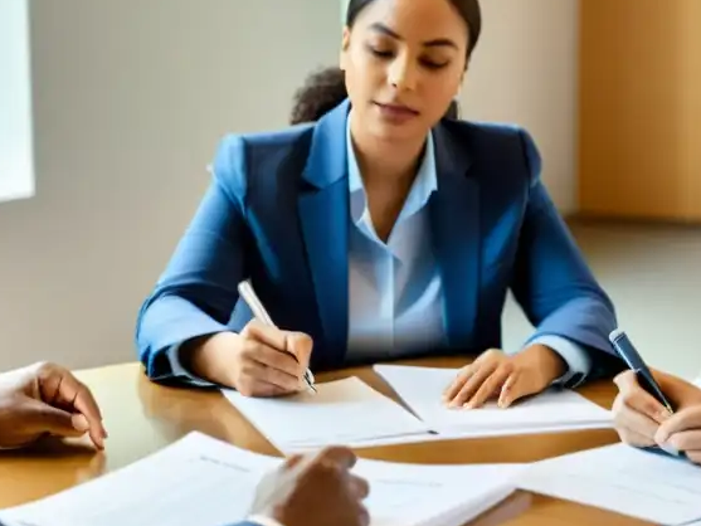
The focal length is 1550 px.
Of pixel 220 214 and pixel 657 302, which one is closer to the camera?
pixel 220 214

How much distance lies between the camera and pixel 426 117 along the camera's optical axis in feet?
7.89

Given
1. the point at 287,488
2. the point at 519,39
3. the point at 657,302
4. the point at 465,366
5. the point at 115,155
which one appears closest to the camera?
the point at 287,488

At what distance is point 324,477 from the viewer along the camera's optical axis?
1379mm

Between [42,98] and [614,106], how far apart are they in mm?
3351

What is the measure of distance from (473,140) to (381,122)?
0.68 ft

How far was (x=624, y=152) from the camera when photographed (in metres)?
6.61

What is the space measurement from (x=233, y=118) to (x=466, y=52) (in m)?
2.07

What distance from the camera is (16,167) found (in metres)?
3.87

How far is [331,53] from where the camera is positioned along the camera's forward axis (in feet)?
16.0

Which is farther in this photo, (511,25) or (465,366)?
(511,25)

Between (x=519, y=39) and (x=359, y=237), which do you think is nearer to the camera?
(x=359, y=237)

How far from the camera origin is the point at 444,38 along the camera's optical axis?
2.43 metres

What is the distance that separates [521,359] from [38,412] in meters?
0.66

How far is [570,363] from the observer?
214 cm

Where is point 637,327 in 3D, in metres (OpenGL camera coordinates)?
(0.93, -0.21, -4.98)

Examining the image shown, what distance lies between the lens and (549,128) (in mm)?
6479

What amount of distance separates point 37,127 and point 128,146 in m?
0.34

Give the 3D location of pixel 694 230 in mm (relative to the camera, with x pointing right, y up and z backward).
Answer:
(1430, 133, -6401)

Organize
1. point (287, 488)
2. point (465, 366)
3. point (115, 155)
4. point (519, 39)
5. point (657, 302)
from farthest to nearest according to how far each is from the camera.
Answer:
point (519, 39)
point (657, 302)
point (115, 155)
point (465, 366)
point (287, 488)

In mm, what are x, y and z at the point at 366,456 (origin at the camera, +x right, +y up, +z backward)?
(19, -219, -1763)

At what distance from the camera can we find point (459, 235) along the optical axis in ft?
7.96

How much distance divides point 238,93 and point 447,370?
7.95ft
